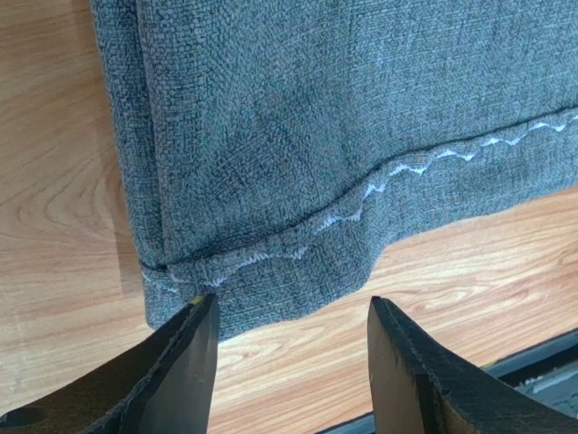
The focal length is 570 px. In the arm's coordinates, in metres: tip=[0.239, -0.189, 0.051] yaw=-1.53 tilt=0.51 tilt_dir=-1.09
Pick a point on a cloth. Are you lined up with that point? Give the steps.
Cloth: pixel (382, 71)
Going straight down, the gripper lands at: (256, 257)
Error right in the image: about 0.049 m
Error up in the image: about 0.042 m
Image right, in the arm's axes = (cos(yaw), sin(yaw)) = (cos(-1.53), sin(-1.53)) = (0.041, -0.999)
Image up, in the arm's axes = (-sin(yaw), cos(yaw)) = (0.999, 0.041)
Move = error right * image right + error up * image up = 0.049 * (0.041, -0.999) + 0.042 * (0.999, 0.041) = (0.044, -0.047) m
New position = tip + move = (0.239, -0.189) + (0.044, -0.047) = (0.283, -0.236) m
Length of the move = sqrt(0.044^2 + (-0.047)^2) = 0.064 m
Lined up (within 0.02 m)? 0.064 >= 0.02, so no
